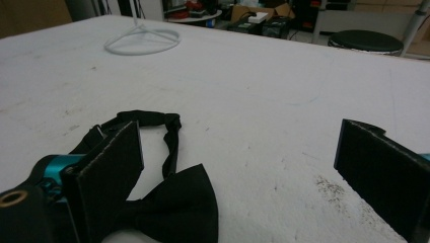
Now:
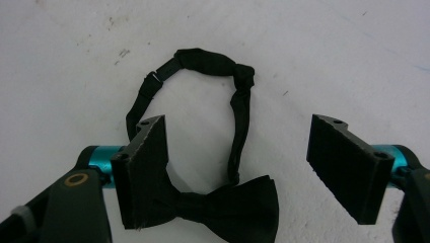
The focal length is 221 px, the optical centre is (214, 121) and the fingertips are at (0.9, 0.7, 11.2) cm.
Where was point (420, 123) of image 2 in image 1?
[305, 128]
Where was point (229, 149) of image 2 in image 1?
[163, 163]
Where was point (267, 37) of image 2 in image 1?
[188, 105]
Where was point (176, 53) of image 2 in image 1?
[118, 113]
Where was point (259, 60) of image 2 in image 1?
[184, 116]
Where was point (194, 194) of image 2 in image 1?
[130, 201]
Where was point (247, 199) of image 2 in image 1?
[182, 185]
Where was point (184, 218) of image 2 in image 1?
[119, 229]
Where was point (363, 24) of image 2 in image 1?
[249, 92]
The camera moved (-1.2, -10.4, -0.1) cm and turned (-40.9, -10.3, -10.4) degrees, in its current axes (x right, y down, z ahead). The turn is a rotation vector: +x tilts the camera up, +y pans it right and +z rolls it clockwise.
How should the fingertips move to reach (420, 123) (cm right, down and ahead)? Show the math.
In image 1: (305, 128)
Lens distortion: small
With the camera's turn undone = (305, 128) rotated by (40.9, 10.3, 10.4) degrees = (404, -37)
Disparity in y = -37 - 123 = -160 px
Pixels from centre = -37 - 121 = -158 px
Depth = (focal length * move down - pixels from centre * move ahead) / disparity = (221 * (-10.4) - (-158) * (-0.1)) / (-160) = (-2298.4 - 15.8) / (-160) = -2314.2 / (-160) = 14.5 cm
Right of the camera = (x - centre x) * depth / focal length = (420 - 214) * 14.5 / 221 = 13.5 cm
Down from the camera = (y - centre y) * depth / focal length = (123 - 121) * 14.5 / 221 = 0.1 cm
From the fingertips = (right, down, depth) - fingertips = (13.5, 0.1, 14.5) - (0.9, 0.7, 11.2) = (12.6, -0.6, 3.3) cm
If I closed now, would that point be between the fingertips? no
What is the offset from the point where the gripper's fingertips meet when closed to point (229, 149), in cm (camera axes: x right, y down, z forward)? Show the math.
In image 1: (163, 163)
Lens distortion: small
With the camera's turn undone = (163, 163) rotated by (40.9, 10.3, 10.4) degrees = (209, -14)
Disparity in y = -14 - 149 = -163 px
Pixels from centre = -14 - 121 = -135 px
Depth = (focal length * move down - pixels from centre * move ahead) / disparity = (221 * (-10.4) - (-135) * (-0.1)) / (-163) = (-2298.4 - 13.5) / (-163) = -2311.9 / (-163) = 14.2 cm
Right of the camera = (x - centre x) * depth / focal length = (229 - 214) * 14.2 / 221 = 1.0 cm
Down from the camera = (y - centre y) * depth / focal length = (149 - 121) * 14.2 / 221 = 1.8 cm
From the fingertips = (right, down, depth) - fingertips = (1.0, 1.8, 14.2) - (0.9, 0.7, 11.2) = (0.1, 1.1, 3.0) cm
If I closed now, would that point be between the fingertips? no
